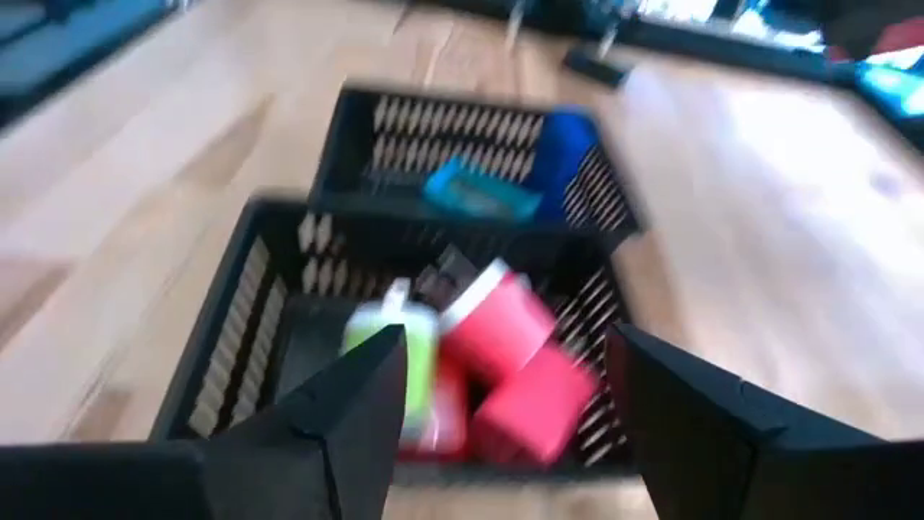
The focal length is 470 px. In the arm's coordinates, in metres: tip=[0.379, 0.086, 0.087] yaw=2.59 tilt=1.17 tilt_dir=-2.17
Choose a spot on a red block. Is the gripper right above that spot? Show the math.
Red block: at (524, 423)
Spot straight below the gripper: (466, 494)
Offset right in the picture ≈ 0.014 m
Offset up in the picture ≈ 0.009 m
Picture right, in the arm's axes = (cos(yaw), sin(yaw)) = (cos(2.59), sin(2.59)) = (-0.852, 0.524)
Picture up, in the arm's axes = (-sin(yaw), cos(yaw)) = (-0.524, -0.852)
Move = offset right · picture right + offset up · picture up = 0.014 · (-0.852, 0.524) + 0.009 · (-0.524, -0.852) = (-0.017, 0.000) m
Goal = tip + move = (0.379, 0.086) + (-0.017, 0.000) = (0.362, 0.086) m
Length of the move = √((-0.017)² + 0.000²) = 0.017 m
Lined up (within 0.02 m)? 0.017 < 0.02, so yes
